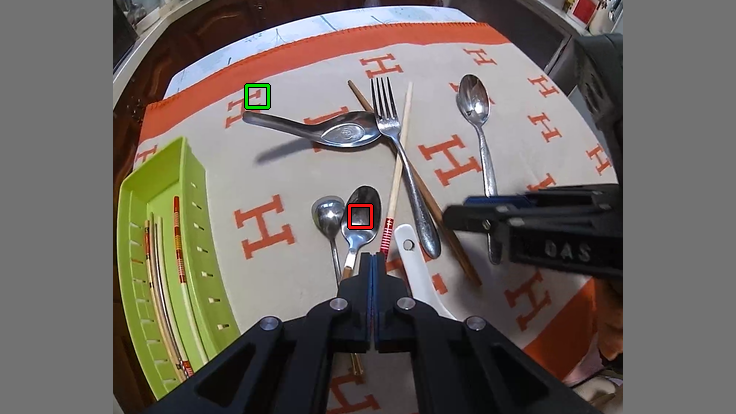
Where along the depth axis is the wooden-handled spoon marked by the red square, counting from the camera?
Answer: 16.6 cm
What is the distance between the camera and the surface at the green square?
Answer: 22.3 cm
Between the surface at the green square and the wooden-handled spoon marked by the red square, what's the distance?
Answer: 19.5 cm
